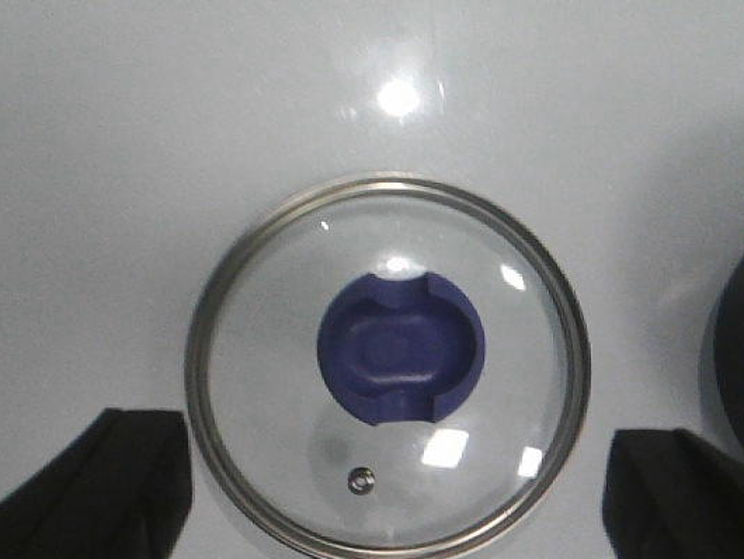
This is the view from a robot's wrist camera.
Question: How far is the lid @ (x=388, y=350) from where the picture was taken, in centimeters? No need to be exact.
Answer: Looks like 25 centimeters.

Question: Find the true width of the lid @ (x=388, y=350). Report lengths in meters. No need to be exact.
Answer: Looks like 0.17 meters.

